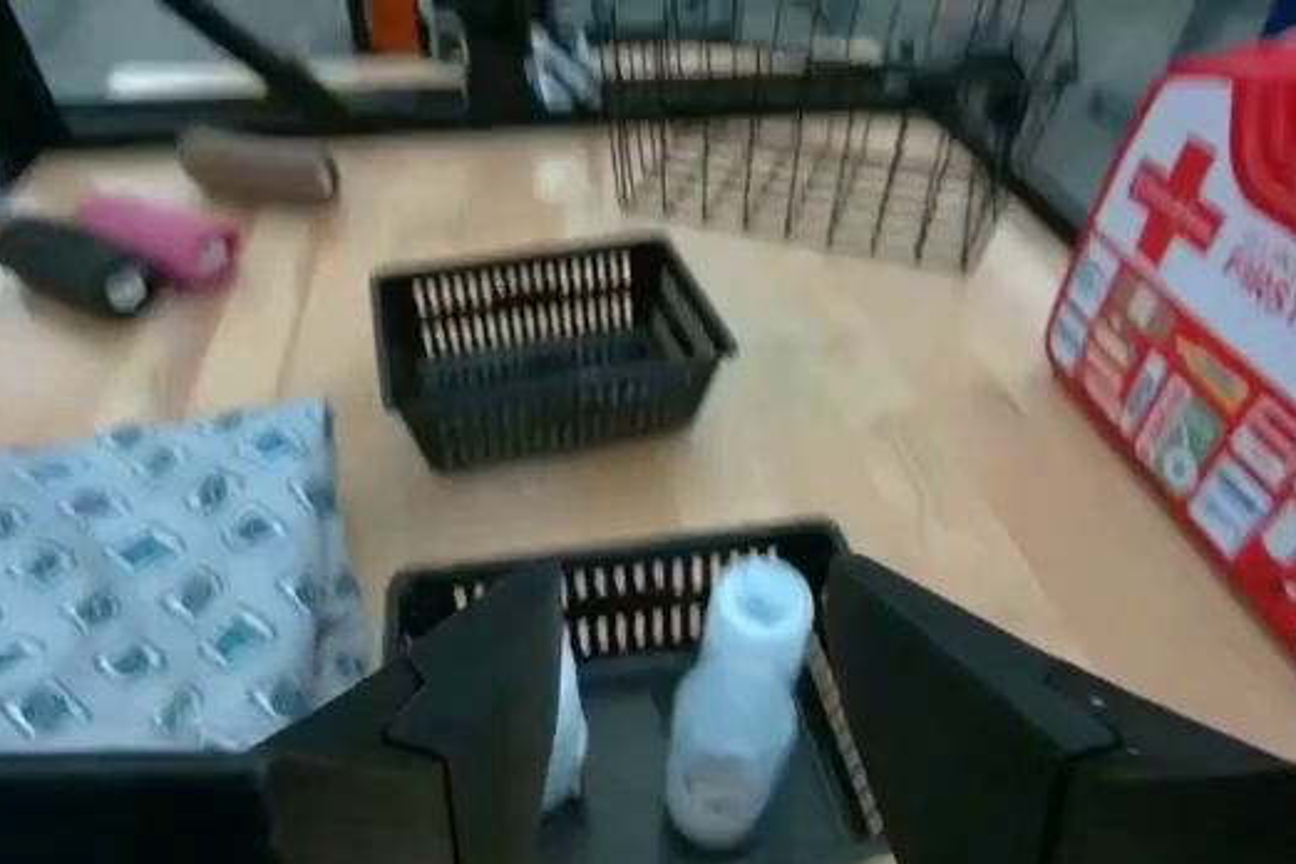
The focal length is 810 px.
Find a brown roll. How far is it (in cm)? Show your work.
Position in the image: (249, 170)
Edges: (178, 158), (338, 180)
Size in pixels = √((338 - 178)² + (180 - 158)²) = 162 px
True size ≈ 11.5 cm
Distance = focal length · true size / size in pixels = 810 · 11.5 / 162 = 57.5 cm
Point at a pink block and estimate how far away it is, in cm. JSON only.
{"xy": [182, 239], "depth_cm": 47.8}
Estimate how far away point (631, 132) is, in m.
0.67
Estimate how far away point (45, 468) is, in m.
0.30
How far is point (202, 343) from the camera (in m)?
0.45
